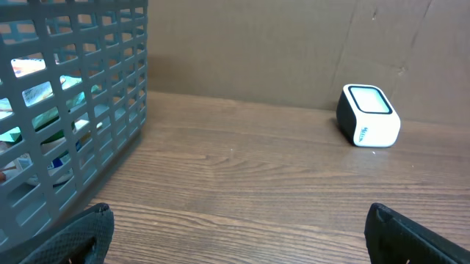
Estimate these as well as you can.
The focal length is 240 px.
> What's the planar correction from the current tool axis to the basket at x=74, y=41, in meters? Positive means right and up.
(-0.141, 0.053)
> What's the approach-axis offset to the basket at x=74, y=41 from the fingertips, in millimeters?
150
